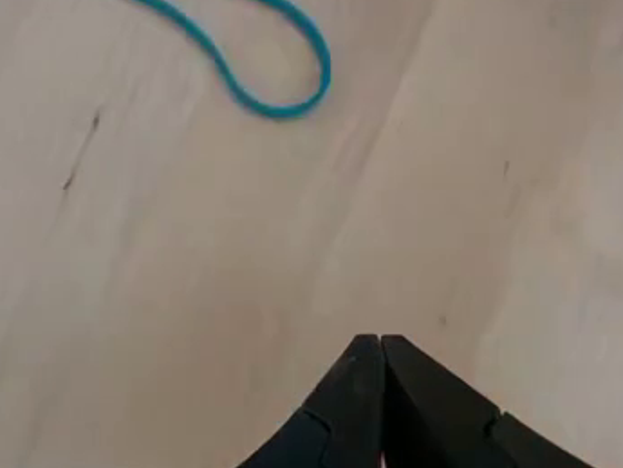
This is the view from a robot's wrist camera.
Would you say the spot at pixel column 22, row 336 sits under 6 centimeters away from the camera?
No
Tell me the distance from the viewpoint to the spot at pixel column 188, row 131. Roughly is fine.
0.15 meters.
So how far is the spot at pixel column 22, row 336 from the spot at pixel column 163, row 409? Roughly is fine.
The distance is about 0.04 meters.
